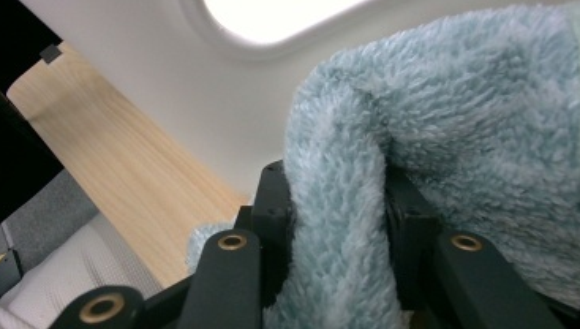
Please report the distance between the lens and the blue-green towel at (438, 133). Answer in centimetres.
Somewhere near 7.8 cm.
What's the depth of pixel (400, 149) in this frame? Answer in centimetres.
Somewhere near 8.6 cm.
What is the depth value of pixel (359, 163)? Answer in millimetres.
Pixel (359, 163) sits about 78 mm away.
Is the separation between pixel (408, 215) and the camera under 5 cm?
No
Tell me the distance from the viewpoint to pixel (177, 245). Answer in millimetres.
The depth is 177 mm.
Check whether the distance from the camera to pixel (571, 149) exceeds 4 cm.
Yes
